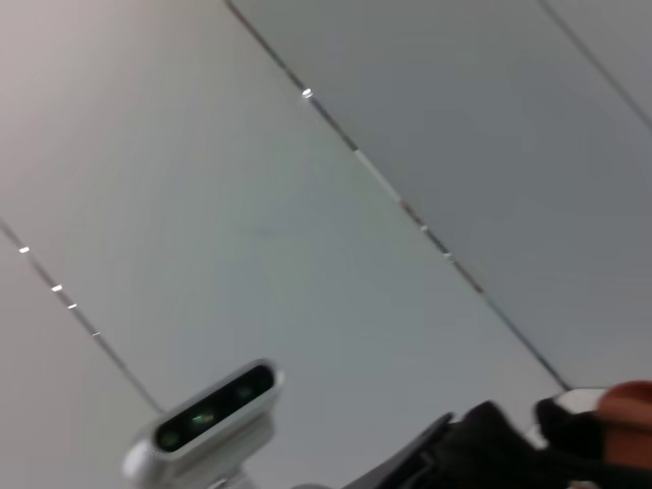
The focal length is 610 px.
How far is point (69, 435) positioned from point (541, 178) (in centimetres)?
60.4

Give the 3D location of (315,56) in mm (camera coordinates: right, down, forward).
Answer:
(-23, -243, 795)

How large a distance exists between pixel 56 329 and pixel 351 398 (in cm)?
37.4

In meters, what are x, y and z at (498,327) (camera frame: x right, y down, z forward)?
(0.228, 0.113, 0.852)

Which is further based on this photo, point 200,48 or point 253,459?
point 200,48

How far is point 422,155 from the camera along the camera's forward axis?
753mm

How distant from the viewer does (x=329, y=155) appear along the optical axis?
2.799 ft

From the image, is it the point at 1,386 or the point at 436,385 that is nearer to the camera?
the point at 1,386

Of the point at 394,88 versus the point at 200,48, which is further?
the point at 200,48

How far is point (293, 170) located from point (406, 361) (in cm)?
29.9

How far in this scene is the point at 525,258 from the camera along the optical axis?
730mm

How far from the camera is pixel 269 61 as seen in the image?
0.86 metres

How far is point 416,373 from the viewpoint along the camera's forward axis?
82.1 cm

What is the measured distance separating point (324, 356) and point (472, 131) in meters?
0.34

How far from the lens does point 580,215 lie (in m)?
0.62

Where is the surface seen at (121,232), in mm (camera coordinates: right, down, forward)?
(-267, -17, 785)

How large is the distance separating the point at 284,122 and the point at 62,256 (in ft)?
1.10

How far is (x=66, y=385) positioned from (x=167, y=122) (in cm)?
35.3

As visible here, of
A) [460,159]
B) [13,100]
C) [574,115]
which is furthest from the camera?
[13,100]

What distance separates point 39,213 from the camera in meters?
0.77

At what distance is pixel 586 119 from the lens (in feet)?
1.75

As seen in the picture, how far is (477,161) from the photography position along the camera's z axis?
683 millimetres

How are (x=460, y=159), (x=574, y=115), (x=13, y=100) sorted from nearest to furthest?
(x=574, y=115) < (x=460, y=159) < (x=13, y=100)
